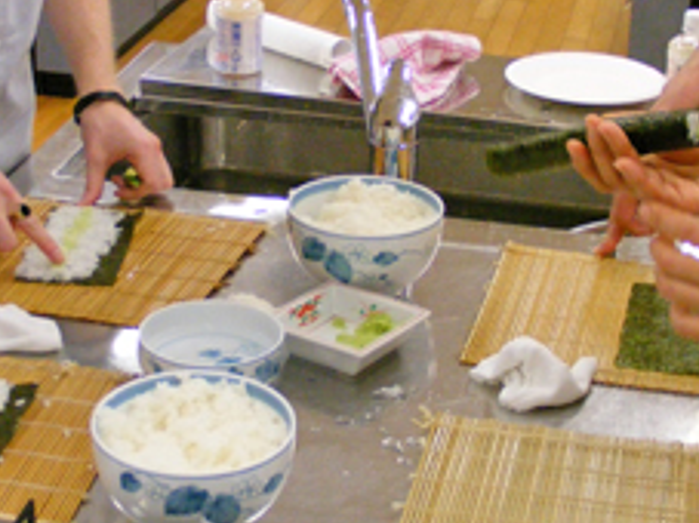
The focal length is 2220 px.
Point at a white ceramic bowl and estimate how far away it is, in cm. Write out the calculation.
Pixel: (195, 493)
Edges: (100, 478), (287, 469)
Size in the image = √((287 - 100)² + (478 - 469)²) = 187 px
Actual size ≈ 14.3 cm
Depth = focal length × actual size / size in the image = 2220 × 14.3 / 187 = 169.8 cm
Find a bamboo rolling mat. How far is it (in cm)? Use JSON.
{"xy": [7, 487], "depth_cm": 181.4}
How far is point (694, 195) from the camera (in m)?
1.804
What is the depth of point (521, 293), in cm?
213.1
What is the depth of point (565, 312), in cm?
209.6
